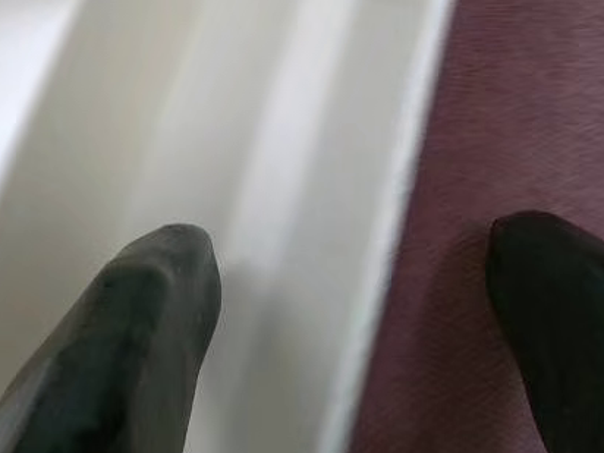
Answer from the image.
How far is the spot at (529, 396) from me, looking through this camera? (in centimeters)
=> 8.7
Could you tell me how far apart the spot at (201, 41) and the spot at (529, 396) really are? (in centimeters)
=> 10.2
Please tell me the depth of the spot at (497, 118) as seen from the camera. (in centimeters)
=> 11.1
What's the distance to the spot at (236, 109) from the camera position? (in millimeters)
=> 130
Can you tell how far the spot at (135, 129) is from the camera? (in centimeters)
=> 12.8
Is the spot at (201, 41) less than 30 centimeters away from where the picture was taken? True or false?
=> True
